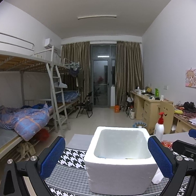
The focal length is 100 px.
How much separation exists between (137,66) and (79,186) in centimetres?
406.0

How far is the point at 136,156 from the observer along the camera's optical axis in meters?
0.292

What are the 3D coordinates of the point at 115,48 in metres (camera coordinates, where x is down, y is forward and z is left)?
(-2.106, 3.779, -0.671)

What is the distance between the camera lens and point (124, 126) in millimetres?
2320

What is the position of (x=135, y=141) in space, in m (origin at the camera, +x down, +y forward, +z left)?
(0.151, 0.307, -0.128)

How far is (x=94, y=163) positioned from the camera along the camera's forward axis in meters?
0.175

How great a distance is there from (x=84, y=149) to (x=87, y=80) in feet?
11.701

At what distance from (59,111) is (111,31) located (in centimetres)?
342.5

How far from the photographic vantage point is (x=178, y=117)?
2.708 feet

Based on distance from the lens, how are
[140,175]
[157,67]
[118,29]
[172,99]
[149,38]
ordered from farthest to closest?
[118,29] → [149,38] → [157,67] → [172,99] → [140,175]

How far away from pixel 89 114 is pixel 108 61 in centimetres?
225.2

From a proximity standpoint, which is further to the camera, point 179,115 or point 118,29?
point 118,29

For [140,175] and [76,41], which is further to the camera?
[76,41]

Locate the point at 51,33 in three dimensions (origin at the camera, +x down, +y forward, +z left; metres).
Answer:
(-2.485, 2.929, 1.793)

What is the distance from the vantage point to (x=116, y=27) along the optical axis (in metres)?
2.957

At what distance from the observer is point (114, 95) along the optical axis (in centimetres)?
395.5

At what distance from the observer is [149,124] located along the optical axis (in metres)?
1.748

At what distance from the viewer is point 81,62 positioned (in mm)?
3811

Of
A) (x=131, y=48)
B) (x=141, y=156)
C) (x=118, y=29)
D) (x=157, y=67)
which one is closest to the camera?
(x=141, y=156)

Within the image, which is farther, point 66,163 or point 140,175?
point 66,163

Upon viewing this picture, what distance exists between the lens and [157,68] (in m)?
2.412

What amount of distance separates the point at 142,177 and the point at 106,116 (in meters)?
2.922

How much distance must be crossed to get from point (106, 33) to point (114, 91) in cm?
247.5
